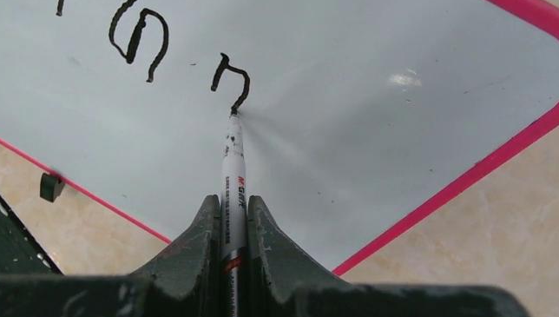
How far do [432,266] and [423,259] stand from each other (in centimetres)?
1.1

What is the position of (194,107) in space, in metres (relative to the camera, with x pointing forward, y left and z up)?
(0.191, 0.044, 0.026)

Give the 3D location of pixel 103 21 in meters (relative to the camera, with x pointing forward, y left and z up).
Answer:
(0.174, 0.085, 0.067)

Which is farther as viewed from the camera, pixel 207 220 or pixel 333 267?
pixel 333 267

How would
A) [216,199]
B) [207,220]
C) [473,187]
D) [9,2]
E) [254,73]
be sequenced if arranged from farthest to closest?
[473,187], [9,2], [254,73], [216,199], [207,220]

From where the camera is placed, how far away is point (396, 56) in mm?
135

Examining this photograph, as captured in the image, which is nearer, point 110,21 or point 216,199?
point 216,199

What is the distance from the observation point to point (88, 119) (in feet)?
0.78

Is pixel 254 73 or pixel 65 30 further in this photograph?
pixel 65 30

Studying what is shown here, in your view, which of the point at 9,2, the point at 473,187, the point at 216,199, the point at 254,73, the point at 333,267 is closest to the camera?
the point at 216,199

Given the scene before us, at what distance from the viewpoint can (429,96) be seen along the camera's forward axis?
0.466 ft

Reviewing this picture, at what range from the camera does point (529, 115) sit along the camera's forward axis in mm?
134

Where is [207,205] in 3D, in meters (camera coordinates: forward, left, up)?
(0.123, 0.024, -0.016)

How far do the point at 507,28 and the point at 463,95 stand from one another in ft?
0.09

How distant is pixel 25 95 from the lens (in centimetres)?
24.6

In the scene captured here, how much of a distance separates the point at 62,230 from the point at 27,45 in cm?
20.3

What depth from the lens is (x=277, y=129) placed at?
18.1 centimetres

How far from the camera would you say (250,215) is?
0.12m

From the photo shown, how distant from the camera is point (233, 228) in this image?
0.351ft

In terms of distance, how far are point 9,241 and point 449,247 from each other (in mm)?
416

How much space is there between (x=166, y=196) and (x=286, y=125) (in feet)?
0.43

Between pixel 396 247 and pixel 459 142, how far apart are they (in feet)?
0.71

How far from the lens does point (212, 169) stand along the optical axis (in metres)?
0.22
